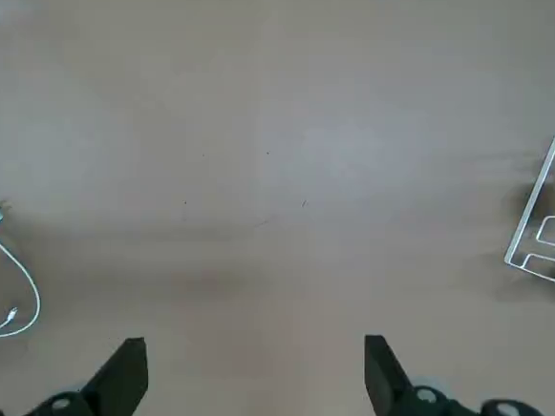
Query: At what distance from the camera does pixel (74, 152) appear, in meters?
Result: 0.595 meters.
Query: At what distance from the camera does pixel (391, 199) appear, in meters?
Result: 0.600 meters.
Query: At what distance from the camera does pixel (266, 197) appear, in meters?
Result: 0.600 meters.
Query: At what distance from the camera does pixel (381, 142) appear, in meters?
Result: 0.594 meters.
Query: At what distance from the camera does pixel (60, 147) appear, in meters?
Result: 0.595 meters.
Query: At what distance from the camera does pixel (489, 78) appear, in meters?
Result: 0.588 meters.
